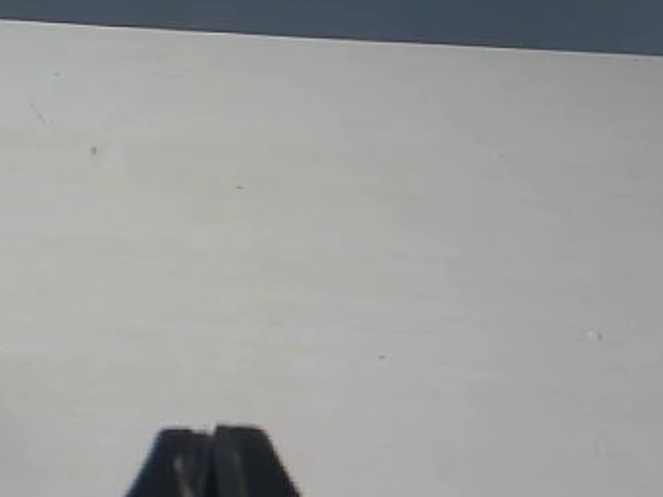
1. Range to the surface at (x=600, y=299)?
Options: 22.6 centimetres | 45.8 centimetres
45.8 centimetres
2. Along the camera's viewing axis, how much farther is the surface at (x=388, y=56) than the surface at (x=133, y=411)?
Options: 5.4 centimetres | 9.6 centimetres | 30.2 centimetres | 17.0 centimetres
30.2 centimetres
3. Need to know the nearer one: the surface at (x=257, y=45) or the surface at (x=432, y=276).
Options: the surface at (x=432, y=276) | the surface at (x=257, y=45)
the surface at (x=432, y=276)
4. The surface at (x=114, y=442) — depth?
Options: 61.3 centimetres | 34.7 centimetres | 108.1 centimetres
34.7 centimetres
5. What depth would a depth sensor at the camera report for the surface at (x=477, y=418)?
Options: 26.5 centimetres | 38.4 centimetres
38.4 centimetres
